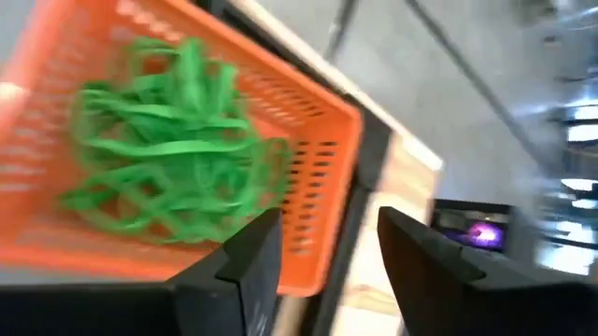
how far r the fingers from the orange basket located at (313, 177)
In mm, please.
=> About 86mm straight-line.
